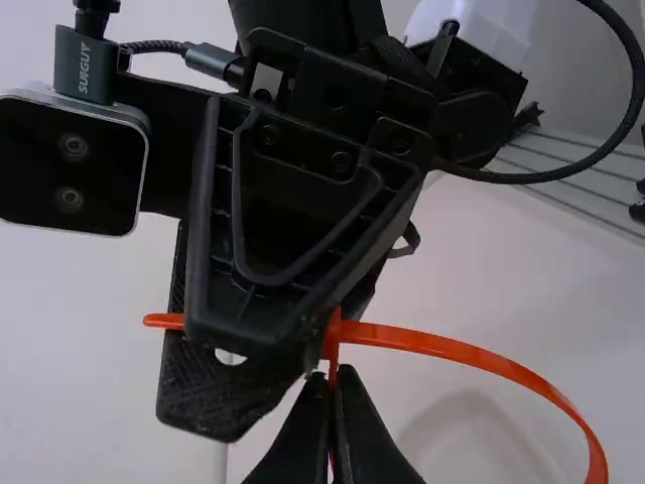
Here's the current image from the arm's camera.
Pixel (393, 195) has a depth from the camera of 9.9 centimetres.
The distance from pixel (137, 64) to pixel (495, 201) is 68.8 centimetres.
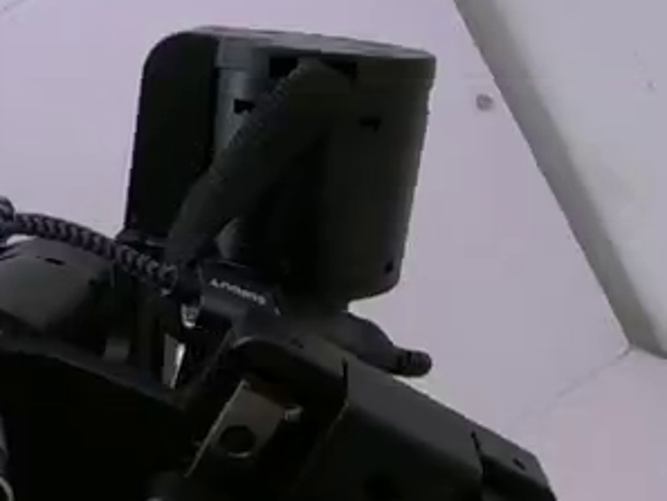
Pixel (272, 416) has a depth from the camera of 14.3 centimetres.
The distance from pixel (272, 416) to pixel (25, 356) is 4.3 centimetres.
